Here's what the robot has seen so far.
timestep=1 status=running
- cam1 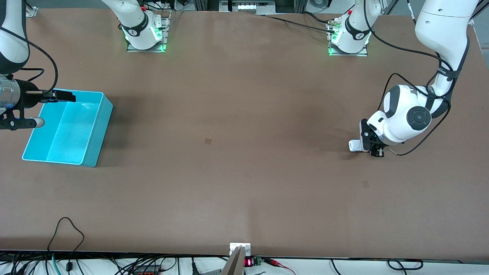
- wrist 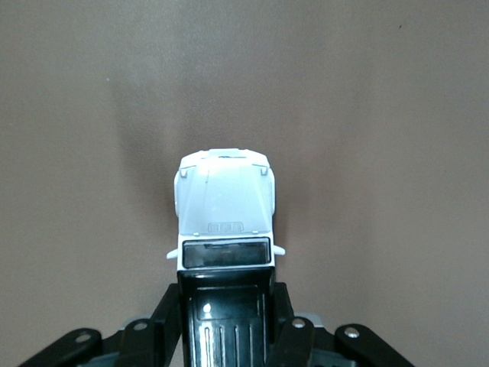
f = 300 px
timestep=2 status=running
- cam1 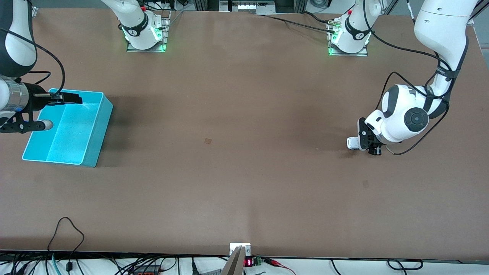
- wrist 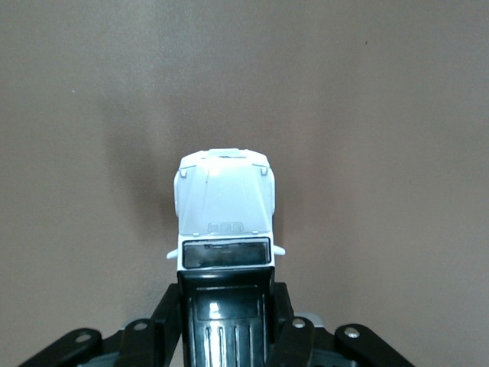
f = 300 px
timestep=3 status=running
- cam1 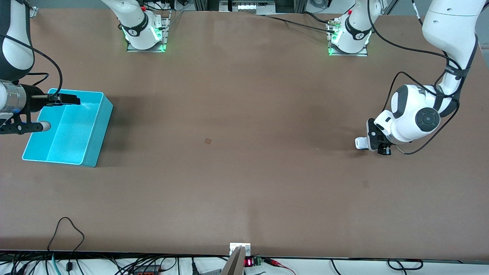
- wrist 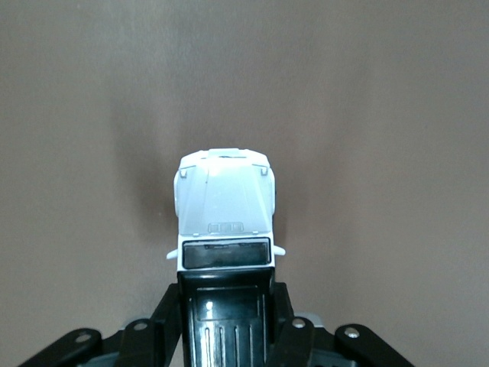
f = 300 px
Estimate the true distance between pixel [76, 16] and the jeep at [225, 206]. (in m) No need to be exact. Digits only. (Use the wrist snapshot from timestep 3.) 0.12
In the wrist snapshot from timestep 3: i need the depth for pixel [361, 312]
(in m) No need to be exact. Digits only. 0.20
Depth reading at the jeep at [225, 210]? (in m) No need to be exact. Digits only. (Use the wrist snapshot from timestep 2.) 0.14
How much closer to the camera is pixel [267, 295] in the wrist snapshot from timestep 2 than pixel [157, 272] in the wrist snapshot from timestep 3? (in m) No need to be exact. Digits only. 0.04
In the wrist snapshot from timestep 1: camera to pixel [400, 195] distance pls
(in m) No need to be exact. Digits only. 0.18
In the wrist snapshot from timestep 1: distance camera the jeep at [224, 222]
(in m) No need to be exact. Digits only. 0.14
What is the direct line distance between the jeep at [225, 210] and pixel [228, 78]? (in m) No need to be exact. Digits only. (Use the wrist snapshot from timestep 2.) 0.08
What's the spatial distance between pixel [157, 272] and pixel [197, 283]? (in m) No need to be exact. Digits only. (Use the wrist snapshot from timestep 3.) 0.05
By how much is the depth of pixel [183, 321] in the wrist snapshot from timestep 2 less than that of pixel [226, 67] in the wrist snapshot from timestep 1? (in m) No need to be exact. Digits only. 0.03
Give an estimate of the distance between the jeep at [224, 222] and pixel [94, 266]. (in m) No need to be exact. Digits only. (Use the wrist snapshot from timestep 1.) 0.09
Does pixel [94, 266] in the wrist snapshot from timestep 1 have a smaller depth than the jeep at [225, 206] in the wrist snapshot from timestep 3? No.
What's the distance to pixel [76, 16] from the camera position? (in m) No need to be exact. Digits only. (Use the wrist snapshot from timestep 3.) 0.15
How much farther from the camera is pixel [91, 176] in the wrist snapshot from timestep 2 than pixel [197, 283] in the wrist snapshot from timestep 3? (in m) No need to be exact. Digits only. 0.03
